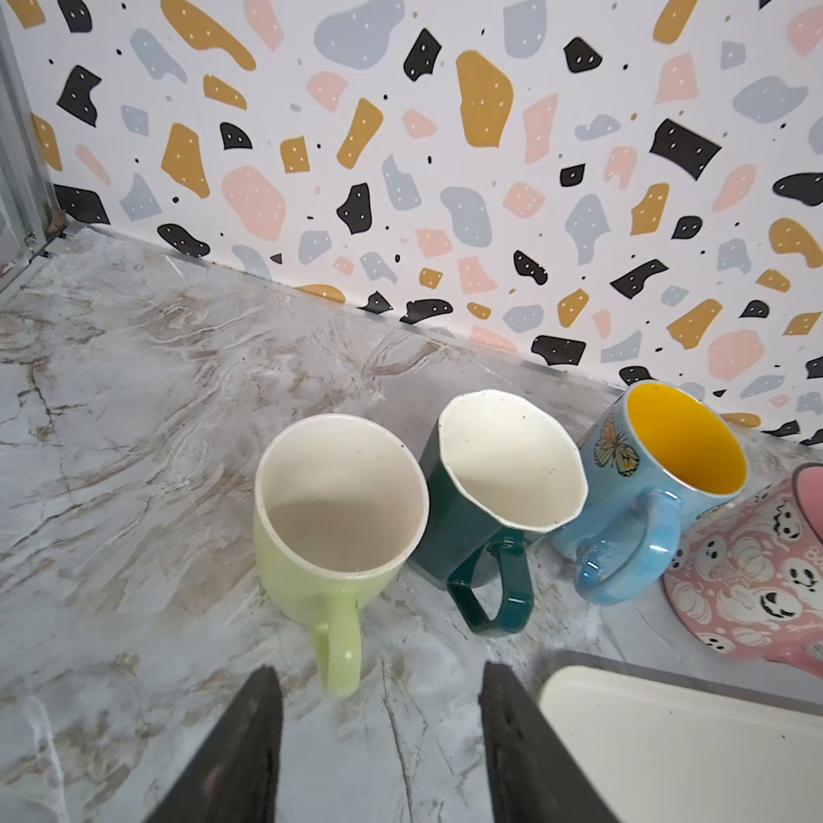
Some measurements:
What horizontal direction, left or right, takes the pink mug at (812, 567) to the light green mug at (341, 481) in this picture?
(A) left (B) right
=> (A)
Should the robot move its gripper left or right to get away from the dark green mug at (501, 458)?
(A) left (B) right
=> (A)
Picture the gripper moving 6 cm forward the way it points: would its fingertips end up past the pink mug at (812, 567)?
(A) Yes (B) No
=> (B)
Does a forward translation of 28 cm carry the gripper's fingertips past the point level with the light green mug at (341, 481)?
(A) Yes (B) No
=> (A)
